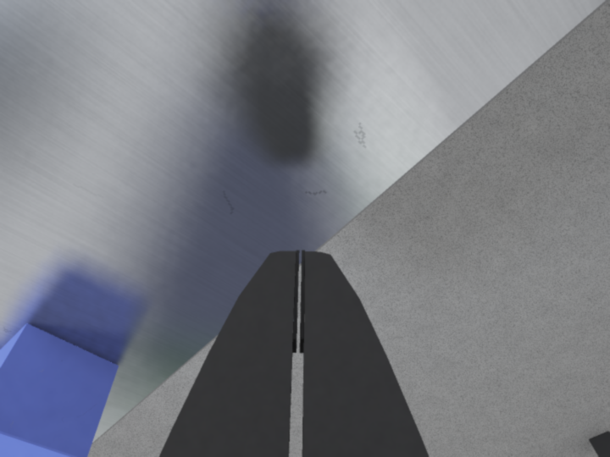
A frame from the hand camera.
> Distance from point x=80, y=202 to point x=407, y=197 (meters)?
0.933 m
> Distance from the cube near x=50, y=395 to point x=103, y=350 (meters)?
0.027 m
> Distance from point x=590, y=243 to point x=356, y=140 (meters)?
1.249 m
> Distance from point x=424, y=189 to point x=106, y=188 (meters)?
0.935 m
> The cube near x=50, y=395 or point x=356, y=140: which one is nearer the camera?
point x=356, y=140
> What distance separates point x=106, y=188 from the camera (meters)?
0.139 m
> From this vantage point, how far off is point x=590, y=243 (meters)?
1.135 m
